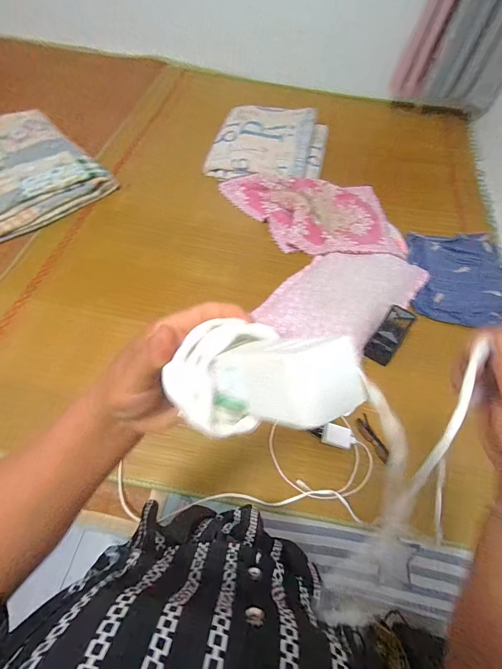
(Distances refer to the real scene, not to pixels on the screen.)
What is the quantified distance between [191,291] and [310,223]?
477mm

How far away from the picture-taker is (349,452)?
755 mm

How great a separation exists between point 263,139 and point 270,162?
16.3 cm

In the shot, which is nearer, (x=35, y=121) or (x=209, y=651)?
(x=209, y=651)

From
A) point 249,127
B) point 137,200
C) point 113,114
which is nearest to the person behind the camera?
point 137,200

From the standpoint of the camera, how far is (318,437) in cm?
77.5

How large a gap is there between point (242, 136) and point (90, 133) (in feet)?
2.449

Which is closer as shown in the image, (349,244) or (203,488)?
(203,488)

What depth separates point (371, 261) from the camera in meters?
1.018

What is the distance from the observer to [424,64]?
1.402 m

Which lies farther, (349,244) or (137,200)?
(137,200)

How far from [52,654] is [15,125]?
1.603 m

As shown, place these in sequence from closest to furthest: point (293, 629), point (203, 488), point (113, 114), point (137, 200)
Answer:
point (293, 629)
point (203, 488)
point (137, 200)
point (113, 114)

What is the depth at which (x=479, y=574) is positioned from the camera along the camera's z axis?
27.4 cm

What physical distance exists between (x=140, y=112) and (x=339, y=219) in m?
1.013

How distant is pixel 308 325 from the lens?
33.78 inches

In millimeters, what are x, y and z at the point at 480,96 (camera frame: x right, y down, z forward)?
(978, -1016, 1405)

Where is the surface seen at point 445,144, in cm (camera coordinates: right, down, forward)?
(82.7, -80.8, 140.4)

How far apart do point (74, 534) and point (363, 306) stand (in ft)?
2.713

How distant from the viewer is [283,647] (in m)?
0.206

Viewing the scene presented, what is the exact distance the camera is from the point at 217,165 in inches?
49.09

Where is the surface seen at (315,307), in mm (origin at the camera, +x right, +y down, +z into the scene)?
(173, -73, 885)

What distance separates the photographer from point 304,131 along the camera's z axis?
4.343ft
